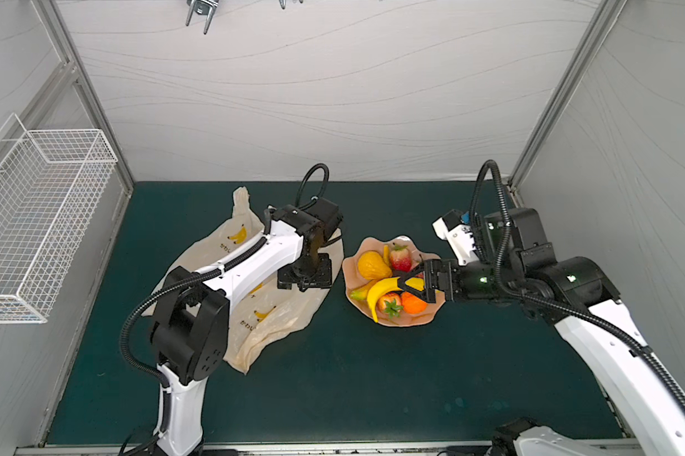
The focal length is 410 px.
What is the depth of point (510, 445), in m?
0.66
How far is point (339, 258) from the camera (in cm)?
98.8
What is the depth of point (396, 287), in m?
0.93
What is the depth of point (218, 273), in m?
0.53
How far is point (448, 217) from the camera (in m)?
0.67
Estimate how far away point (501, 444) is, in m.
0.67
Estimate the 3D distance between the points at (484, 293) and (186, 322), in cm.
42.6
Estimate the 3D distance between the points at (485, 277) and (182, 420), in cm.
48.6
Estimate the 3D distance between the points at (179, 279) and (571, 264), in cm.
48.9
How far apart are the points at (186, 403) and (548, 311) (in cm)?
49.7
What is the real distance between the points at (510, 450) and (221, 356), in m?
0.50
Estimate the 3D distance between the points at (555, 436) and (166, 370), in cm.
58.5
